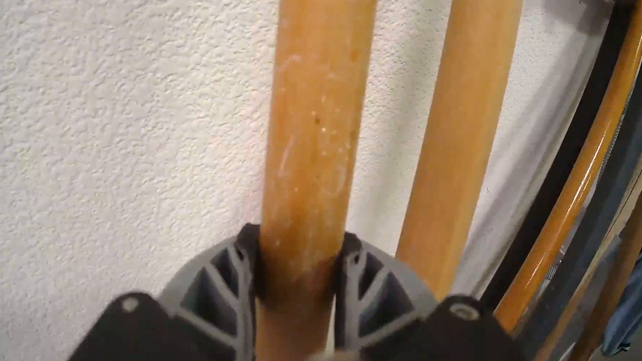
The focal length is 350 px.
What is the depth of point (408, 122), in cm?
26.9
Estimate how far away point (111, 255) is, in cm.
18.9
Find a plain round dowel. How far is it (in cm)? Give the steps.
Location: (485, 16)
Edge pixels: (445, 36), (513, 48)
Apparent size = sqrt((513 - 445)^2 + (48 - 36)^2) = 69 px
True size: about 2.8 cm
Distance from the camera = focal length * true size / apparent size = 350 * 2.8 / 69 = 14.2 cm
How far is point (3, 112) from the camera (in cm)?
12.9
